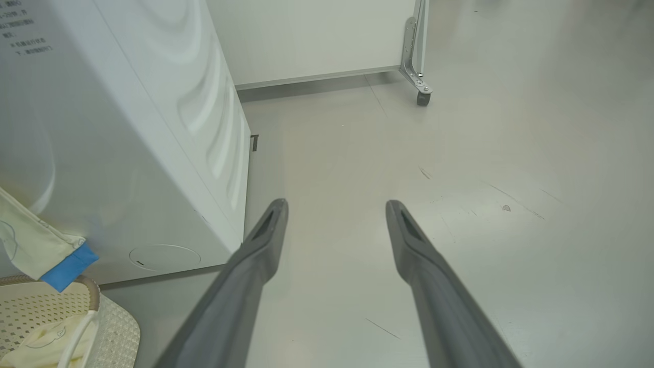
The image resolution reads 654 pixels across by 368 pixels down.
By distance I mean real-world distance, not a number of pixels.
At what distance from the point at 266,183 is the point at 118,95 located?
0.428 m

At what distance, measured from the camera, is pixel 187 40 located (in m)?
0.384

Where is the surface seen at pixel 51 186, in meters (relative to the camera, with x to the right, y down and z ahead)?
(-0.307, 0.002, 0.268)

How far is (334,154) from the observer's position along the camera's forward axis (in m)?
0.701

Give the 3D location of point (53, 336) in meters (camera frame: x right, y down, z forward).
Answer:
(-0.413, 0.229, 0.356)

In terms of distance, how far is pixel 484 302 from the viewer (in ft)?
1.395

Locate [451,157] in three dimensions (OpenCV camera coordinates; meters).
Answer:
(0.333, -0.072, 0.673)

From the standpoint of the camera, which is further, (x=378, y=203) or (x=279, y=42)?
(x=279, y=42)

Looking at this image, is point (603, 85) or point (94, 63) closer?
point (94, 63)

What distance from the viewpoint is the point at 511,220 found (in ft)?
1.742

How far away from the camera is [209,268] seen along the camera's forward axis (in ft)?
1.617

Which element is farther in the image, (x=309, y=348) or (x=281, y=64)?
(x=281, y=64)

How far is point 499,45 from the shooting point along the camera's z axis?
3.813 feet

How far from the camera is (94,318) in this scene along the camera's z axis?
0.309m

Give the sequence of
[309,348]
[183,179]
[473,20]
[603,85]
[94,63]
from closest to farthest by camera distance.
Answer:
[94,63] → [183,179] → [309,348] → [603,85] → [473,20]

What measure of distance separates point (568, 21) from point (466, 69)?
1044 millimetres

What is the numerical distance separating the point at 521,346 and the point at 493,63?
108.0cm

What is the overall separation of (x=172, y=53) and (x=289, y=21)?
512 millimetres

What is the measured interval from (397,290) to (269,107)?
0.713 meters

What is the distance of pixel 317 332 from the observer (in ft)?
1.344

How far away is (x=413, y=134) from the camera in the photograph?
0.746 metres

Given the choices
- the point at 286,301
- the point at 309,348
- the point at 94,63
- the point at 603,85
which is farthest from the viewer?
the point at 603,85

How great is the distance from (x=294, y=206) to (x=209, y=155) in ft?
0.766
